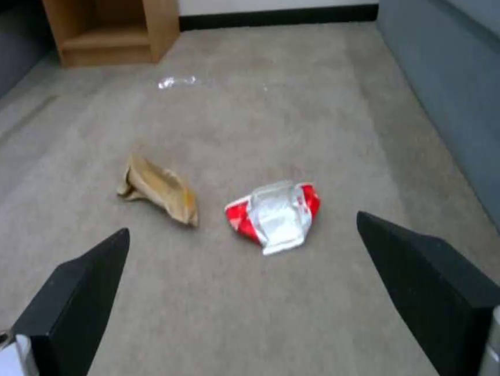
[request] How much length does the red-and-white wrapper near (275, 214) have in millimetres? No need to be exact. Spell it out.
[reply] one hundred forty-four millimetres
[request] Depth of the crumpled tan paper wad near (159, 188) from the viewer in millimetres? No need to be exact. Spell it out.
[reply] five hundred ten millimetres
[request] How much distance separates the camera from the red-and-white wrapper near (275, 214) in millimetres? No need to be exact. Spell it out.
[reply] four hundred sixty millimetres
